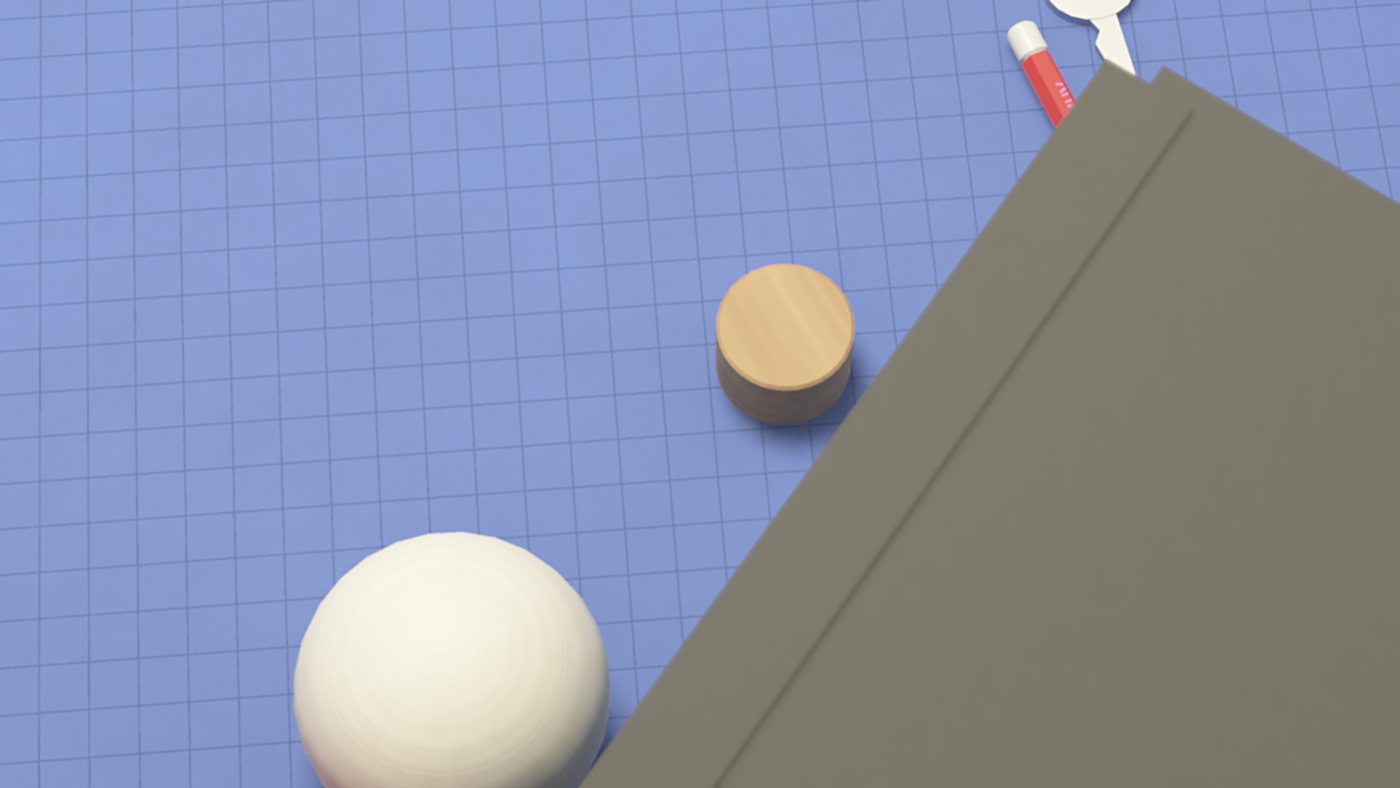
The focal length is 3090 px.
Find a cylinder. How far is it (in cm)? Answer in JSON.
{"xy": [784, 343], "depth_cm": 69.7}
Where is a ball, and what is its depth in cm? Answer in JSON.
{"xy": [452, 672], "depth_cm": 62.1}
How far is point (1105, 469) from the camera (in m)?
0.369
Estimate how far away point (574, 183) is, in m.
0.737
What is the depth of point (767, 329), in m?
0.698
